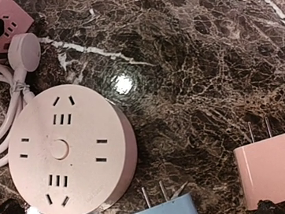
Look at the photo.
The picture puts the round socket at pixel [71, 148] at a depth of 18.5 centimetres.
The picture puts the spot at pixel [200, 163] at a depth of 19.0 centimetres.
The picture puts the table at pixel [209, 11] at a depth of 21.8 centimetres.
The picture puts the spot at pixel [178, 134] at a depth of 19.9 centimetres.
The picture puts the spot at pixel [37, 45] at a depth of 24.0 centimetres.
